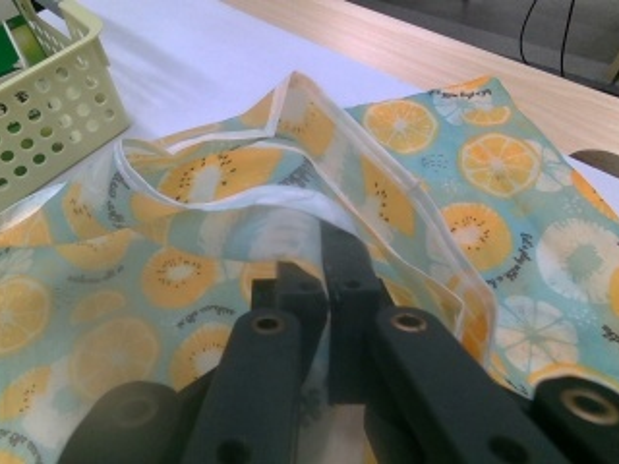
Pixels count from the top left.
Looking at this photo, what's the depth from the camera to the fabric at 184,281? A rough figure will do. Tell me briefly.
Roughly 24cm from the viewpoint.
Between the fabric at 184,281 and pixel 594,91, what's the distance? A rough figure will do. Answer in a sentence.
The distance is about 35cm.
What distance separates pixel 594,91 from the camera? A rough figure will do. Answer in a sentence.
The depth is 35cm.
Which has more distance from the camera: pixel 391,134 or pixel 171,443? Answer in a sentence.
Pixel 391,134 is the more distant one.
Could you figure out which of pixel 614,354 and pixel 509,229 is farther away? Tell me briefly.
Pixel 509,229, by depth.
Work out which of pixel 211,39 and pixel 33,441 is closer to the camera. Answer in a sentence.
The closer one is pixel 33,441.
